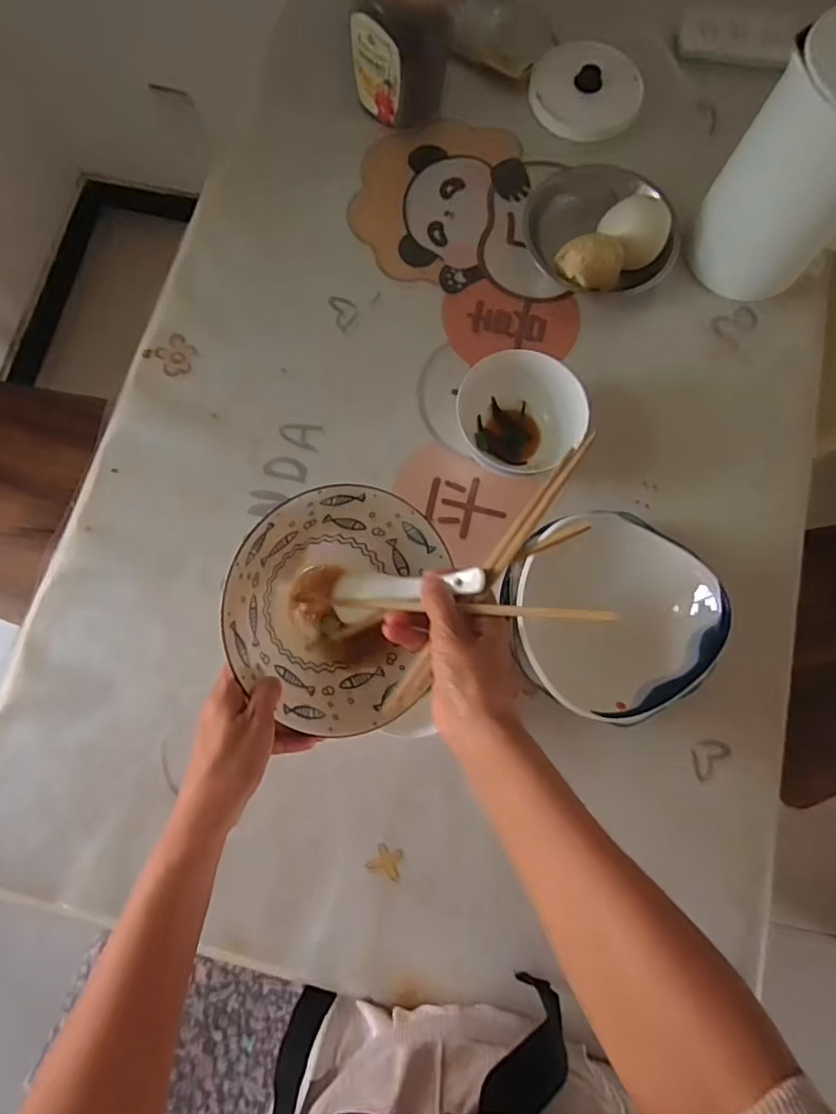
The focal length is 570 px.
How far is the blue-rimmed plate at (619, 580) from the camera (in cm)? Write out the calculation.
Edge pixels: (532, 539), (711, 671)
Actual size ≈ 22.2 cm
Apparent size = √((711 − 532)² + (671 − 539)²) = 222 px
Depth = focal length × actual size / apparent size = 570 × 22.2 / 222 = 57.0 cm
